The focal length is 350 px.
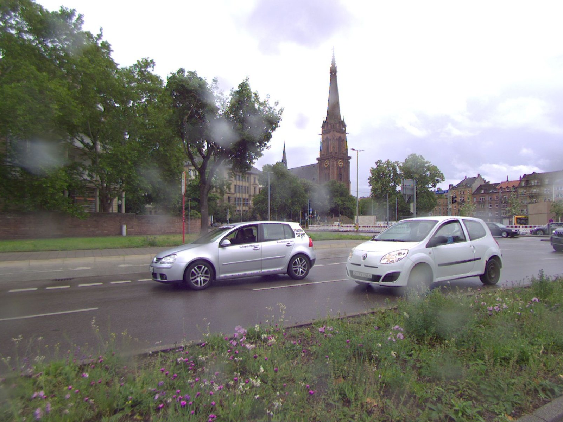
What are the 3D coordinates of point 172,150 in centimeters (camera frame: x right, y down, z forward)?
(-1087, -580, 3437)

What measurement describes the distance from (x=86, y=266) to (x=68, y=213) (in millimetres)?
21988

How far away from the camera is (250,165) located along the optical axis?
80.3ft

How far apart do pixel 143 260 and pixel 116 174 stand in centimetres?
2064

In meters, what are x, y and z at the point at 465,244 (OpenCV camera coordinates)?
(3.78, 0.66, 7.27)

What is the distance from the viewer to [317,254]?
9.02 meters

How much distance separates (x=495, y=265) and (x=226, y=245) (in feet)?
19.8

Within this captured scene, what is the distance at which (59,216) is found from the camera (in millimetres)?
30699

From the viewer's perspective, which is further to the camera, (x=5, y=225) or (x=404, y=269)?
(x=5, y=225)

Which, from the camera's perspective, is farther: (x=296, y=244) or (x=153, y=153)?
(x=153, y=153)

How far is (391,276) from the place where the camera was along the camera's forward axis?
718 centimetres

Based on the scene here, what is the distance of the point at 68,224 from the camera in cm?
3131

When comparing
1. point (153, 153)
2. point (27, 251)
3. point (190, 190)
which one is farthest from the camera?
point (190, 190)

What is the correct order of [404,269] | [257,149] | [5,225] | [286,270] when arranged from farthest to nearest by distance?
[5,225]
[257,149]
[286,270]
[404,269]

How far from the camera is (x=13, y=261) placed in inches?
450

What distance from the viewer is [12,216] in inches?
1076

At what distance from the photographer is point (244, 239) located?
8.02m

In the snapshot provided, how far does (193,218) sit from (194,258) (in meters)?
44.4

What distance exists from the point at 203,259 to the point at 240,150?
55.0 ft

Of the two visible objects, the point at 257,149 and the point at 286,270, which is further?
the point at 257,149

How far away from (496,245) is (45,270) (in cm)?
1220

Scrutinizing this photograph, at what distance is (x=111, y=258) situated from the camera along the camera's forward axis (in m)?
12.9

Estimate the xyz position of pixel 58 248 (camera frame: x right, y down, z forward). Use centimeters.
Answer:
(-935, 152, 1422)
